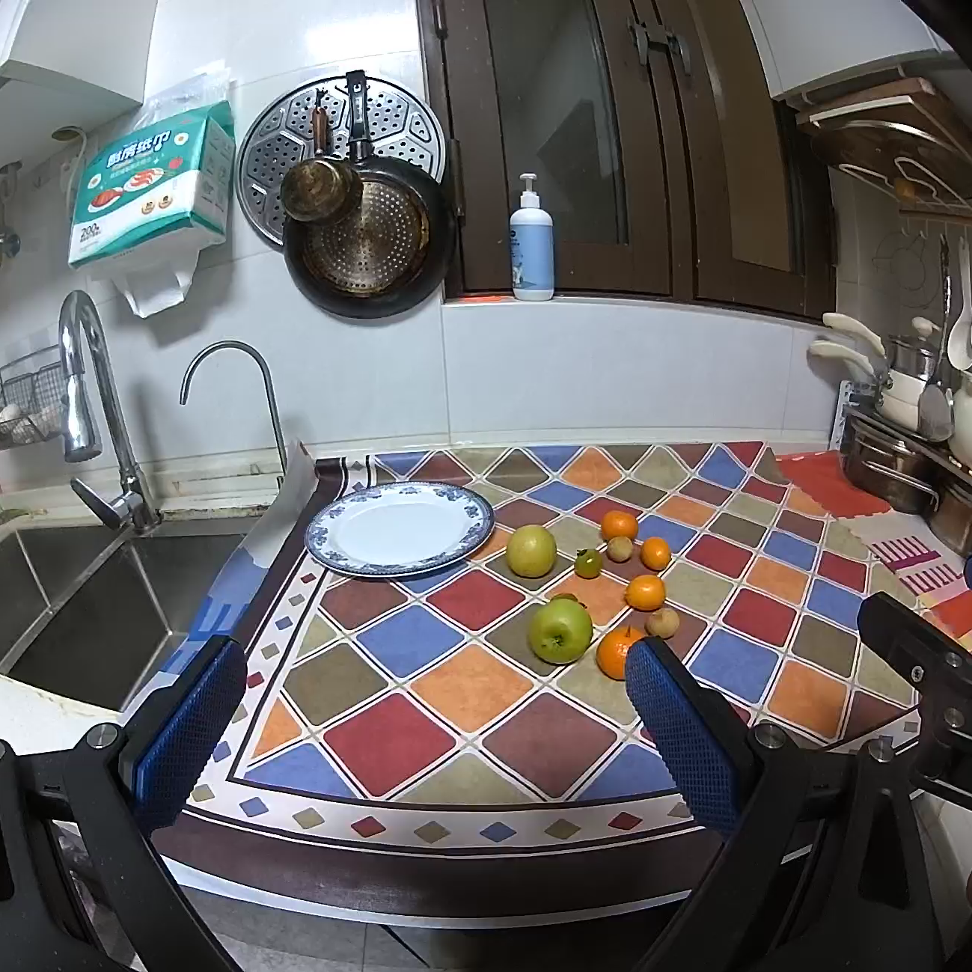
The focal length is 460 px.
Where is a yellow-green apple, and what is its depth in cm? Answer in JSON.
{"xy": [531, 551], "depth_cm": 42.5}
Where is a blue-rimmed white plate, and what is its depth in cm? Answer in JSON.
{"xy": [398, 530], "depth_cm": 54.4}
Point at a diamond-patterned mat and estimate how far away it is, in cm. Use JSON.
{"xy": [441, 734], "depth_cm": 28.7}
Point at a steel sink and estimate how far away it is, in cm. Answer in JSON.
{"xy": [45, 607], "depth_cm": 45.5}
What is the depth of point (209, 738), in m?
0.081
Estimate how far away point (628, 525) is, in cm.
46.1
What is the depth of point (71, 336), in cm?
35.3
